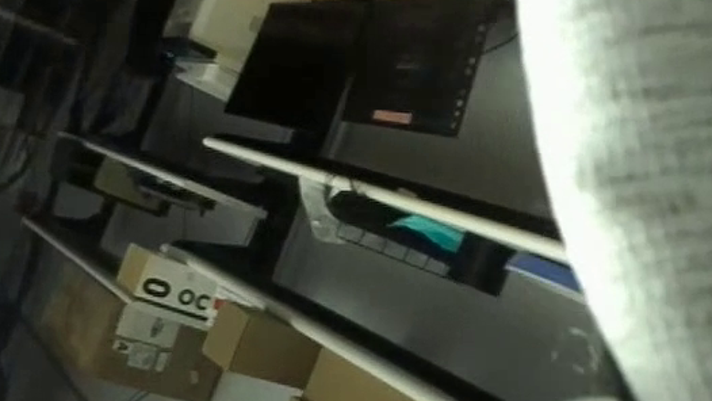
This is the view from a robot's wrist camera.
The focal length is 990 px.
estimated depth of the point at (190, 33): 330.2 cm
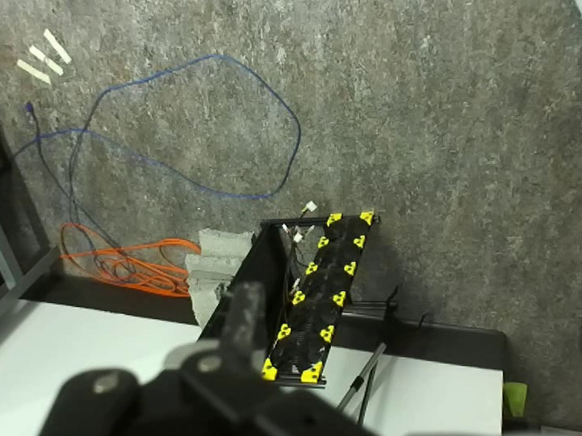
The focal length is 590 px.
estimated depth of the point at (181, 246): 213.4 cm
